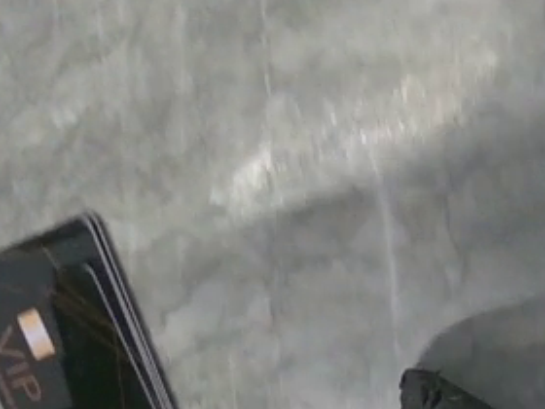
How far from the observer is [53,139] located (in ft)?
0.61

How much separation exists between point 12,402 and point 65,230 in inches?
2.19

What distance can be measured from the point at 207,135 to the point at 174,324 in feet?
0.14

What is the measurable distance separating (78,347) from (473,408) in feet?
0.35

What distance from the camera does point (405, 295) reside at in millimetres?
150

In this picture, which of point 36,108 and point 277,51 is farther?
point 36,108

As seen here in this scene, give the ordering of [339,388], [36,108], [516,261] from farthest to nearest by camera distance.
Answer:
[36,108] → [339,388] → [516,261]

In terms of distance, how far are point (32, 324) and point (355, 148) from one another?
100 mm

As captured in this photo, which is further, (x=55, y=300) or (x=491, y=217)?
(x=55, y=300)

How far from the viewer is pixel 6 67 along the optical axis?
0.621 feet

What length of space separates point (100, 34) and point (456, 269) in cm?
8.5

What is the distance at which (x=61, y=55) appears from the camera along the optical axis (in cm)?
18.0

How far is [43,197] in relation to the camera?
193mm

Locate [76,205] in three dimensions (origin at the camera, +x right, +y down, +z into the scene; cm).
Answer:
(-4.4, 0.0, 18.8)

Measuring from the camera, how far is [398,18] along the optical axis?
0.14 m

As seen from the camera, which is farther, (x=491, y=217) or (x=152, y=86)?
(x=152, y=86)

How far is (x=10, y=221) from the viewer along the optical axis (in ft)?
0.66

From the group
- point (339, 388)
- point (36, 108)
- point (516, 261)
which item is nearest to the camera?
point (516, 261)

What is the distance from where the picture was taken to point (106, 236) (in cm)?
18.5

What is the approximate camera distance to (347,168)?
0.496 feet

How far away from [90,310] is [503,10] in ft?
0.36

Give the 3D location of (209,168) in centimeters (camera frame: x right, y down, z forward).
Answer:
(-1.3, -0.7, 16.6)

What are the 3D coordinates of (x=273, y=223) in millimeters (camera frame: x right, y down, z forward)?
(0, 4, 162)
